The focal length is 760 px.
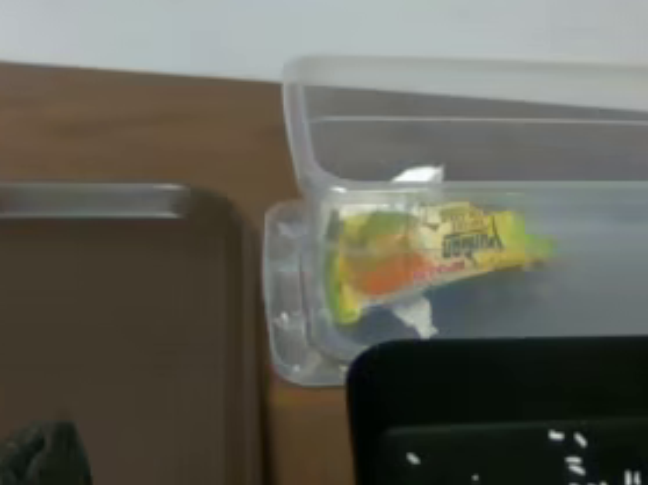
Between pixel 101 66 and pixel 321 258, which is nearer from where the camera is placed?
pixel 321 258

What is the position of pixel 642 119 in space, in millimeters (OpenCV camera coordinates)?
(193, -74, 431)

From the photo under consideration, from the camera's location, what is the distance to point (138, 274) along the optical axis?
394mm

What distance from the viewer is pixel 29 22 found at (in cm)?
59.0

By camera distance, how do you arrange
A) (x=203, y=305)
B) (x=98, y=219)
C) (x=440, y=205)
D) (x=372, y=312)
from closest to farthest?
(x=440, y=205)
(x=372, y=312)
(x=203, y=305)
(x=98, y=219)

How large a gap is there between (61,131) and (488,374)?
0.343 m

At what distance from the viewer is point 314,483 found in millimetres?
296

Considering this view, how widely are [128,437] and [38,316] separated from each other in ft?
0.289

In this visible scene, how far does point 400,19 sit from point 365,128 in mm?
221

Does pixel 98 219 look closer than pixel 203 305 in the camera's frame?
No

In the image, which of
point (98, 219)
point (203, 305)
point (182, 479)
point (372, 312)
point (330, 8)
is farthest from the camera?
point (330, 8)

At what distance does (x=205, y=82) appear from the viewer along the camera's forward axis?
0.599 metres

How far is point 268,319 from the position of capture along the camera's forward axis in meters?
0.365

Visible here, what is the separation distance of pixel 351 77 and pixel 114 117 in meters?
0.221

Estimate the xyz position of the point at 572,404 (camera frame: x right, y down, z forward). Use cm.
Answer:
(10.7, 7.0, 31.7)

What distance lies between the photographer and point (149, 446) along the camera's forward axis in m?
0.307

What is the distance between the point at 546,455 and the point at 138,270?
21.7 cm

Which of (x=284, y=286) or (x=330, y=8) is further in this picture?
(x=330, y=8)

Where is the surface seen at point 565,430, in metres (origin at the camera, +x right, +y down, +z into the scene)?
(0.104, 0.081, 0.317)

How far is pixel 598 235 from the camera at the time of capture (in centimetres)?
33.4

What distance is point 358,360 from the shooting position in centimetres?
29.5

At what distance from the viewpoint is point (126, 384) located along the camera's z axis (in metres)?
0.333

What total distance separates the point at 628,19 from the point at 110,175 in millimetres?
408
